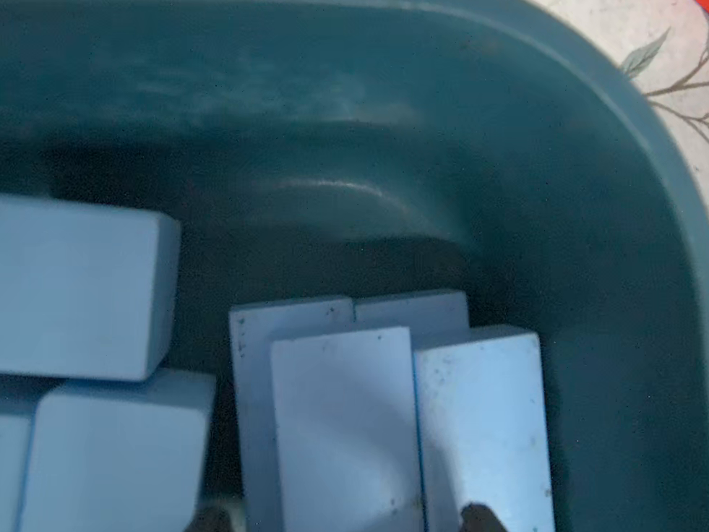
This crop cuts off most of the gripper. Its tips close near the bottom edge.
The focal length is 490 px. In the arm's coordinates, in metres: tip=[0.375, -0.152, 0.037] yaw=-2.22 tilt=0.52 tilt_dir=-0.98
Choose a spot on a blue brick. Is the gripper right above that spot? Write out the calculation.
Blue brick: pixel (348, 428)
Spot straight below the gripper: (357, 530)
Error right in the image: about -0.002 m
Error up in the image: about 0.019 m
Image right, in the arm's axes = (cos(yaw), sin(yaw)) = (cos(-2.22), sin(-2.22)) = (-0.605, -0.797)
Image up, in the arm's axes = (-sin(yaw), cos(yaw)) = (0.797, -0.605)
Move = error right * image right + error up * image up = -0.002 * (-0.605, -0.797) + 0.019 * (0.797, -0.605) = (0.016, -0.010) m
Target = tip + move = (0.375, -0.152) + (0.016, -0.010) = (0.391, -0.162) m
Length of the move = sqrt(0.016^2 + (-0.010)^2) = 0.019 m
Lined up (within 0.02 m)? 0.019 < 0.02, so yes
